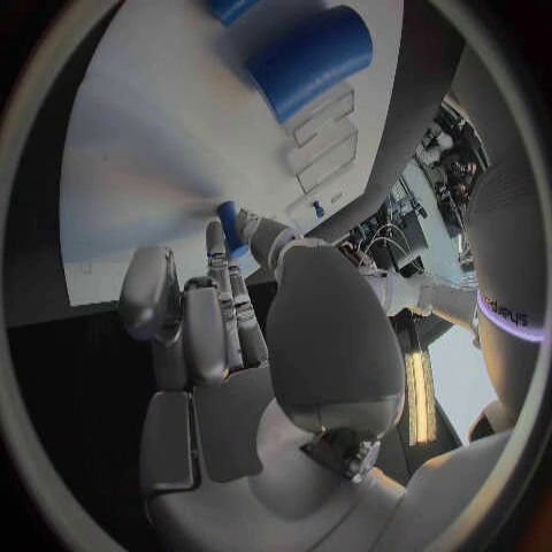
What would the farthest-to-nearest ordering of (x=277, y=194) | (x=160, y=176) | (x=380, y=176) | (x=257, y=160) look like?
(x=380, y=176) → (x=277, y=194) → (x=257, y=160) → (x=160, y=176)

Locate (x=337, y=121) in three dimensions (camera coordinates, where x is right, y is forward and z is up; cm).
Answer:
(5.3, 9.7, 10.0)

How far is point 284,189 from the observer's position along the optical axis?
17.0 centimetres

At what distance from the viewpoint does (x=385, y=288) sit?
0.341 meters

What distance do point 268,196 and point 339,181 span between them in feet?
0.393

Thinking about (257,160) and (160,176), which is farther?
(257,160)

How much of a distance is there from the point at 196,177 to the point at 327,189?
0.584ft

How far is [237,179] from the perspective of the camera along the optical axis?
0.125m

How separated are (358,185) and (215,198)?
0.884 feet

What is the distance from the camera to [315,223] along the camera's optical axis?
0.332 meters

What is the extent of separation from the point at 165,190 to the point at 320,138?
12.6cm

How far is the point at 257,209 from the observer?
0.180 metres

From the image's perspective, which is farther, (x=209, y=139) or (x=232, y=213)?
(x=232, y=213)

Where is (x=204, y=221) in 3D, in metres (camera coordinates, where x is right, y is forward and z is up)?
(-0.070, 0.146, 0.043)

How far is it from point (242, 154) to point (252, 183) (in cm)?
3.4

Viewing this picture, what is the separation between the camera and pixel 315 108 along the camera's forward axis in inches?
3.56

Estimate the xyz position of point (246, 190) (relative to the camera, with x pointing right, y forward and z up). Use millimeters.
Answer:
(-25, 142, 65)

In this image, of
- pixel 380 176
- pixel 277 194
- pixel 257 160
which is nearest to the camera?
pixel 257 160

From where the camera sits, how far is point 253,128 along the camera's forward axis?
0.297 ft

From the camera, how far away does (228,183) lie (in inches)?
4.83

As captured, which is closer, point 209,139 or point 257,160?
point 209,139

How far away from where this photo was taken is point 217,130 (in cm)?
8.0
